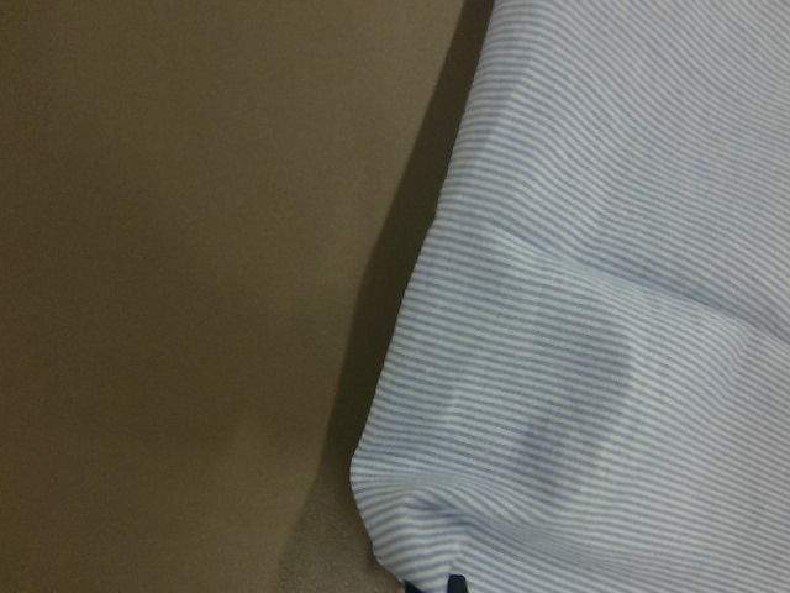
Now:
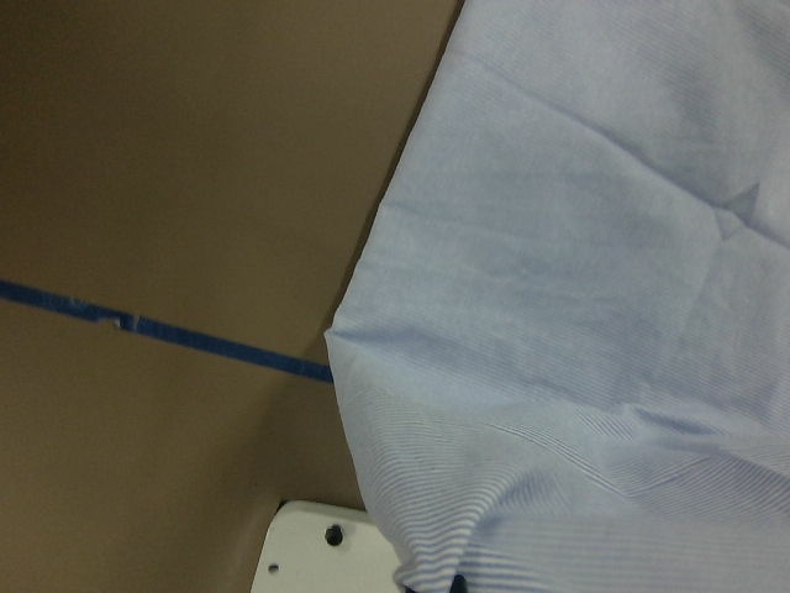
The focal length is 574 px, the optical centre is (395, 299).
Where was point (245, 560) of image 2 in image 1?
out of view
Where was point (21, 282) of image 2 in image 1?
out of view
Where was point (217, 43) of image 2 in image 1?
out of view
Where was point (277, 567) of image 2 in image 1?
out of view
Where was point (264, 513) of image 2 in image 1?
out of view
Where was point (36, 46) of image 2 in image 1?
out of view
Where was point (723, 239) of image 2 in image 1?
out of view
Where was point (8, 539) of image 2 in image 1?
out of view
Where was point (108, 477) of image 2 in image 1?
out of view
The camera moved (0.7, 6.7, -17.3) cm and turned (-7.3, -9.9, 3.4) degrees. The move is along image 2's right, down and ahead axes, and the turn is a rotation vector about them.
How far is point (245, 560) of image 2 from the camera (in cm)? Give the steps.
Same point in image 1: out of view, so can't triangulate
Depth by eye ≈ 36.1 cm
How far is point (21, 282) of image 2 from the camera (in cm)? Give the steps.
Same point in image 1: out of view, so can't triangulate
Depth by eye ≈ 31.7 cm
